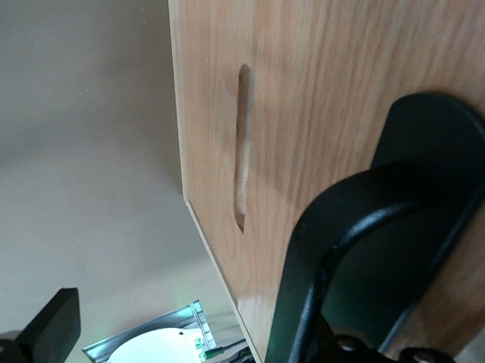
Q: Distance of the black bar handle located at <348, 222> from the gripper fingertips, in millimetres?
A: 97 millimetres
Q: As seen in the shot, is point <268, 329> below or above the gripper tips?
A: below
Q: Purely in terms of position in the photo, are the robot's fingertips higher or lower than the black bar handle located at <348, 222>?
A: lower
